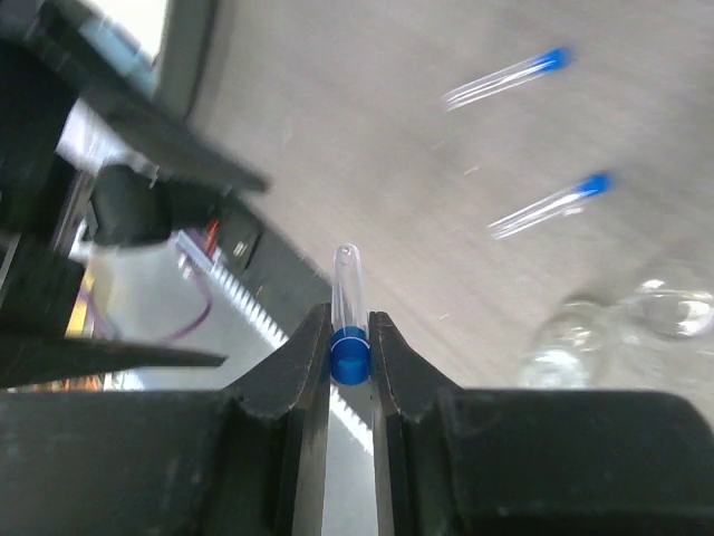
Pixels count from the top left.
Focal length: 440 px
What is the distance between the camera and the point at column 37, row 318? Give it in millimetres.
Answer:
188 millimetres
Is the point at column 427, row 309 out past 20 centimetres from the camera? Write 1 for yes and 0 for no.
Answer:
1
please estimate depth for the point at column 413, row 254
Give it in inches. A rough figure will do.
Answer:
15 inches
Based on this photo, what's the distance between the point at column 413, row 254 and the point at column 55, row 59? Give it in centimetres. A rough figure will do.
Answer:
29 centimetres
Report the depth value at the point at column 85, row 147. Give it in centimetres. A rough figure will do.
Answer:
63 centimetres
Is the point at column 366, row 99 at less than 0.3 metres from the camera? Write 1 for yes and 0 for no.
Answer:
0
